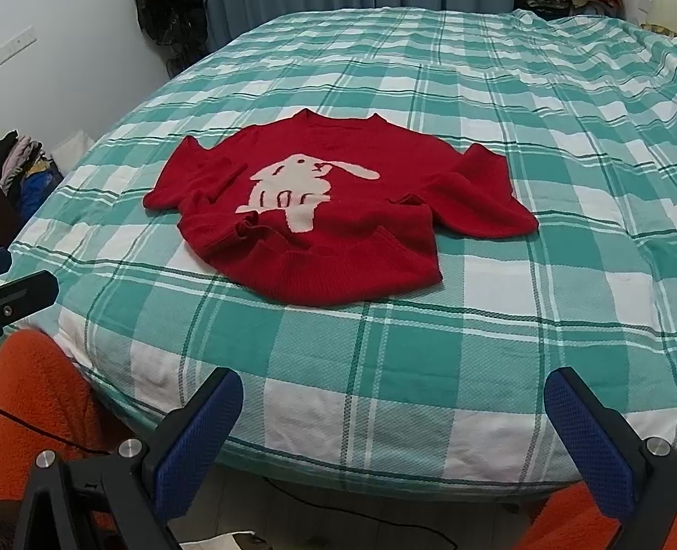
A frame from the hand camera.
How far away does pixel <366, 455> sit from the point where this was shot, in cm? 29.7
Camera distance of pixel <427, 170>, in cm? 48.2
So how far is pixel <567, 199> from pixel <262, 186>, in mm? 431
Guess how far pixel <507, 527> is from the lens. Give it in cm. 53.8
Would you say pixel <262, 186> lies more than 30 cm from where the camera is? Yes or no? yes
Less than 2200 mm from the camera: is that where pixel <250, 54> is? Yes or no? yes
